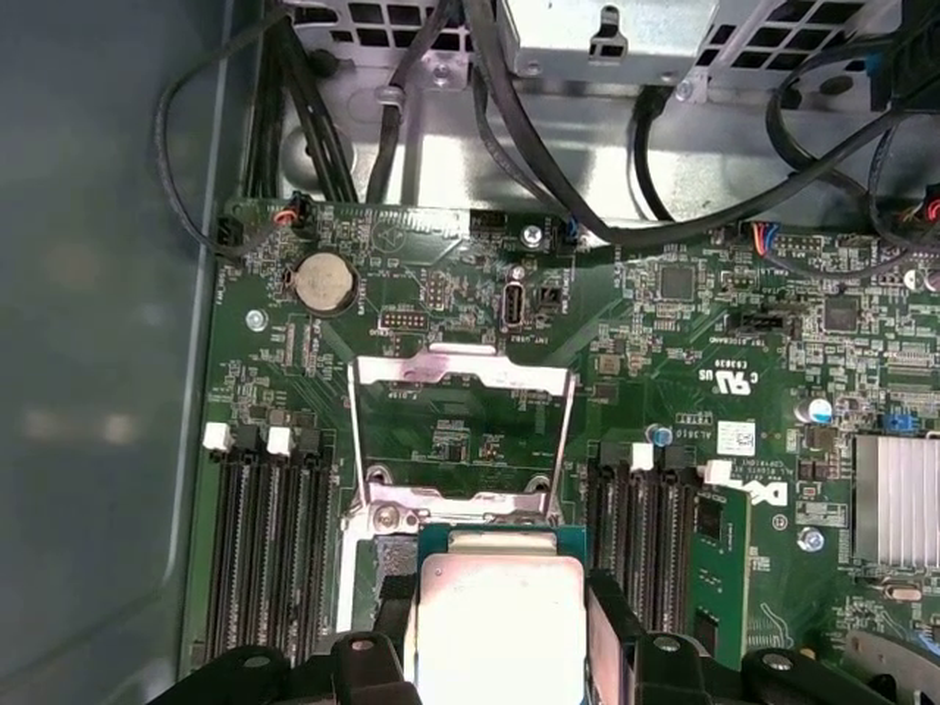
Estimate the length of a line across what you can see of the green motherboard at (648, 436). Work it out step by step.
Actual size ≈ 23.4 cm
Endpoints: (231, 436), (928, 436)
Apparent size = 928 - 231 = 697 px
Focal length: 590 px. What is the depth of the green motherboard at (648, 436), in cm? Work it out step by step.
Distance from the camera = focal length × actual size / apparent size = 590 × 23.4 / 697 = 19.8 cm
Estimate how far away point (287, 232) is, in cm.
20.7
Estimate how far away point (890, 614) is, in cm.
19.4
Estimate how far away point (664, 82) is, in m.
0.136
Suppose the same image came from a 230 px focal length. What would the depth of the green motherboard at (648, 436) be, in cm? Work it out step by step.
Distance from the camera = focal length × actual size / apparent size = 230 × 23.4 / 697 = 7.7 cm
